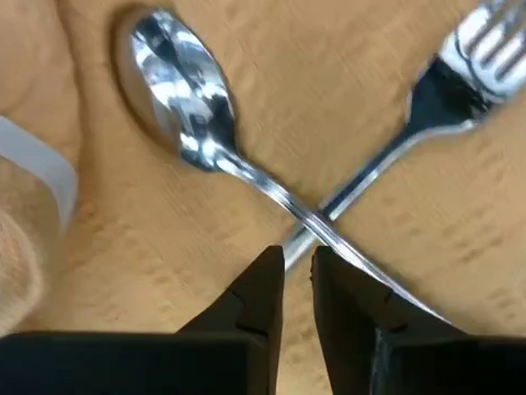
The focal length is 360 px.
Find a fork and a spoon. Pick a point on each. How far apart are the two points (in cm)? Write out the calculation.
Fork: at (496, 48), depth ~ 9.0 cm
Spoon: at (168, 70), depth ~ 10.4 cm
Offset across the image ~ 8.7 cm
Depth offset = 10.4 - 9.0 = 1.4 cm
Distance = sqrt(offset across the image**2 + depth offset**2) = sqrt(8.7**2 + 1.4**2) = 8.8 cm
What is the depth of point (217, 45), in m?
0.101
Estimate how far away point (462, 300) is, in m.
0.114
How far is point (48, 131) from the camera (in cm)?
10.5
